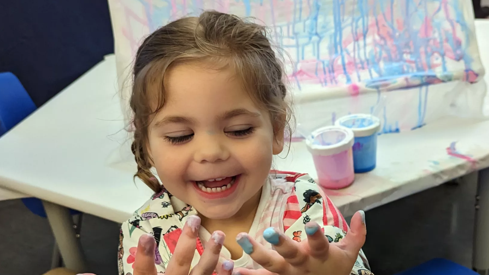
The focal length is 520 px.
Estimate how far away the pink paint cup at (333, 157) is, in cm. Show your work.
Edges: (331, 125), (331, 189)
True size: about 13.4 cm
Size in pixels = 189 - 125 = 64 px
Depth = focal length * true size / size in pixels = 520 * 13.4 / 64 = 108.9 cm
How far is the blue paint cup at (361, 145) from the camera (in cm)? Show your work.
Edges: (357, 113), (357, 173)
True size: about 13.3 cm
Size in pixels = 173 - 113 = 60 px
Depth = focal length * true size / size in pixels = 520 * 13.3 / 60 = 115.3 cm
